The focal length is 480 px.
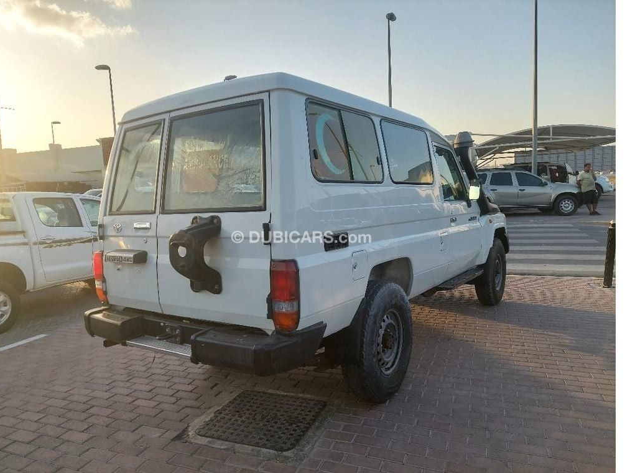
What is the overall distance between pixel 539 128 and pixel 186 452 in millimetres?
37695

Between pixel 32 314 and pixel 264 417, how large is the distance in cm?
502

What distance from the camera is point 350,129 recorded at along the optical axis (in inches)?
144

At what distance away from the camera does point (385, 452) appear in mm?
3059

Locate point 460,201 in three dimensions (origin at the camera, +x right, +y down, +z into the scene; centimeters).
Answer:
(160, -39, 537)

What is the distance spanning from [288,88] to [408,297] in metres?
2.14

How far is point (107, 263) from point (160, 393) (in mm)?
1206

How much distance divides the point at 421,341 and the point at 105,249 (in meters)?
3.29

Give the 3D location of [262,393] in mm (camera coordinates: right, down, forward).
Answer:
(-434, 1303, 3993)

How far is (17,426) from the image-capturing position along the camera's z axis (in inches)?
140

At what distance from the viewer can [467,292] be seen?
7505mm

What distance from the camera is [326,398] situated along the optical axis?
387 centimetres

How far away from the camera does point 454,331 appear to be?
552 centimetres

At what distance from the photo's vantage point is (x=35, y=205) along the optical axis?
6546 mm

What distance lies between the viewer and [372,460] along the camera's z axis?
297 cm

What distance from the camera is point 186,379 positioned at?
14.2 ft

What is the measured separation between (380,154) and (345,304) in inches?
53.7

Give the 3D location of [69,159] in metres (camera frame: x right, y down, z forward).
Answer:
(-23.89, -7.47, 46.23)

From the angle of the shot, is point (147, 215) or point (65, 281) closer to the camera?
point (147, 215)

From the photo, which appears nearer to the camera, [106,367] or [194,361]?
[194,361]

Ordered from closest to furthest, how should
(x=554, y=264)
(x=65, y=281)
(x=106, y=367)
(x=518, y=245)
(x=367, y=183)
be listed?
(x=367, y=183), (x=106, y=367), (x=65, y=281), (x=554, y=264), (x=518, y=245)

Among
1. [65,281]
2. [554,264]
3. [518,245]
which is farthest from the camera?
[518,245]
